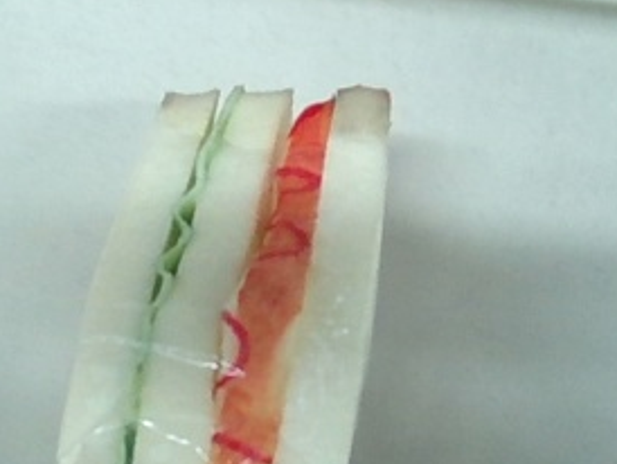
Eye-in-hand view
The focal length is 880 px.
What distance is point (170, 413) from the camera at in mm? Its depth is about 136 millimeters.
Estimate the distance between the camera and point (215, 136). (in mm) 179 millimeters.
Give me the range from the camera to point (257, 28). (in mm) The depth is 223 millimeters.
